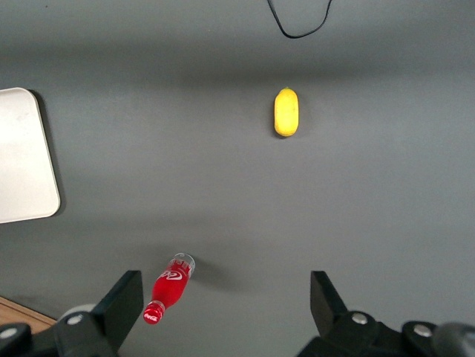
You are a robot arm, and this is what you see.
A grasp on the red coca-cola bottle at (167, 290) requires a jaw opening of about 4.9 cm.
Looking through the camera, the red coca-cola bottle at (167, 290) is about 48.3 cm away.
